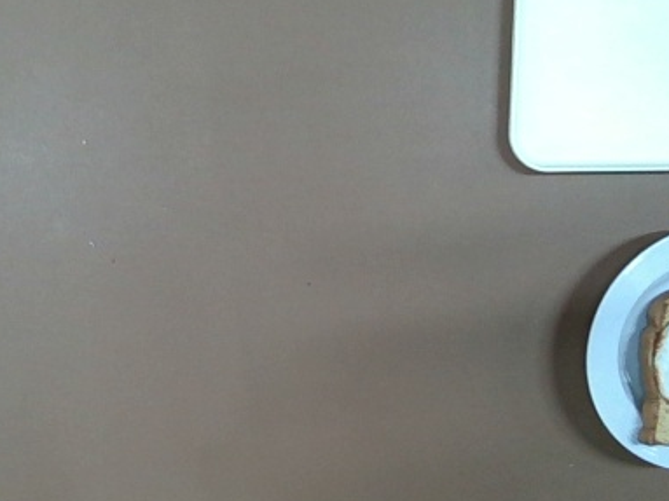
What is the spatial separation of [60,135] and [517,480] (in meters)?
0.515

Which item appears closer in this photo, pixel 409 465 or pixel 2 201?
pixel 2 201

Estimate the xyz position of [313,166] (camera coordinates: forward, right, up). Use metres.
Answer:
(0.586, -0.019, 0.071)

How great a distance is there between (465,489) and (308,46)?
422 millimetres

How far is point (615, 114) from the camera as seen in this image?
0.620m

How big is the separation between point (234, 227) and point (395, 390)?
8.08 inches

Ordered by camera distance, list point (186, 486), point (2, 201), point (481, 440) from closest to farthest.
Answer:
point (2, 201)
point (186, 486)
point (481, 440)

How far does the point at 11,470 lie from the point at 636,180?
61.2 centimetres

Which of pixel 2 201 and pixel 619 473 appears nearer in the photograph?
pixel 2 201

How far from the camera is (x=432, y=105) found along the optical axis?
59.8cm

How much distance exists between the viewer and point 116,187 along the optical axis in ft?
1.839

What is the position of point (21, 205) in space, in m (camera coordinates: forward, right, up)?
(0.549, -0.265, 0.039)

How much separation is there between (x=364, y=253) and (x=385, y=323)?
0.065m

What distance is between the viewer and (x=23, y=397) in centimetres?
56.2

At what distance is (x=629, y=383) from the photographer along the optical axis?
62.4 cm

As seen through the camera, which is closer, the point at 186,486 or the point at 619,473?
the point at 186,486

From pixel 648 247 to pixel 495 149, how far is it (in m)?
0.167

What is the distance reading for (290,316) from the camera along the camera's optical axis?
594 mm

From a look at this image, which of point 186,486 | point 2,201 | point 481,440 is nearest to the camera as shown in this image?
point 2,201

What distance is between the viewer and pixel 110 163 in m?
0.558

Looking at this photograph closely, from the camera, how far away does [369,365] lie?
0.609 metres

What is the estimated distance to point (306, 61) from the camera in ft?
1.895

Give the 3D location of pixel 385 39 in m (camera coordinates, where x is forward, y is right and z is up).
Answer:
(0.587, 0.040, 0.176)
